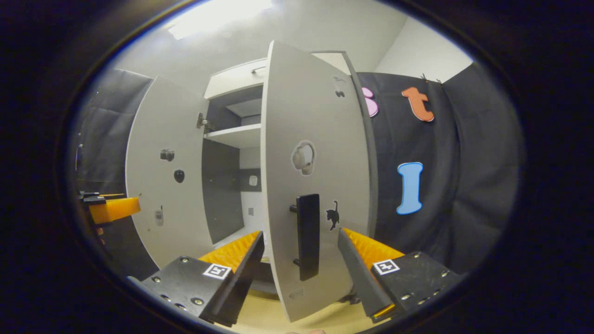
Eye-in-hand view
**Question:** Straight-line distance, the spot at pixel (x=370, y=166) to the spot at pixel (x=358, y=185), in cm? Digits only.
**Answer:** 7.4

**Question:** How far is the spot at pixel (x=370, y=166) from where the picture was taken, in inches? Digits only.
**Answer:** 12.5

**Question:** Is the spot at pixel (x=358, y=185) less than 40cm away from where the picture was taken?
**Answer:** yes

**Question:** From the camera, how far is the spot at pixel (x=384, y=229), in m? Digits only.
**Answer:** 0.636

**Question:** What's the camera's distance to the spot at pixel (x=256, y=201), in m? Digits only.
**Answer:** 0.674

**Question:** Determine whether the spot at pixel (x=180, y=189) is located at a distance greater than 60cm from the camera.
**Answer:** no

